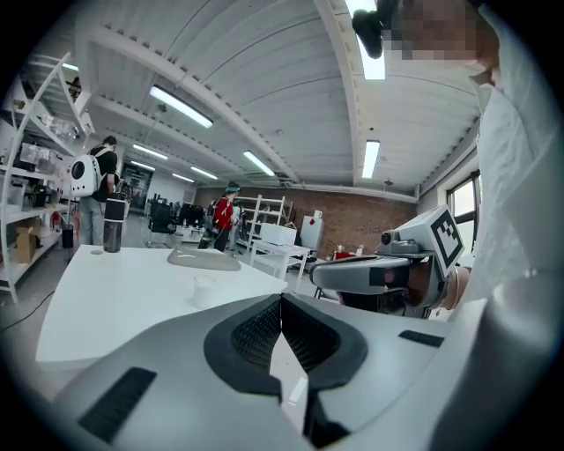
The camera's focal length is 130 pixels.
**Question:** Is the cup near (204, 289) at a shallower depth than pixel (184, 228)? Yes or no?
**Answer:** Yes

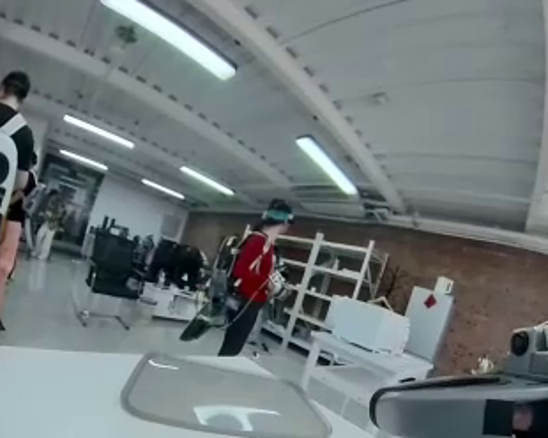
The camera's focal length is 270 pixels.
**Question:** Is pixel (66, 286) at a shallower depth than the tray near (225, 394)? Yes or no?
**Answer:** No

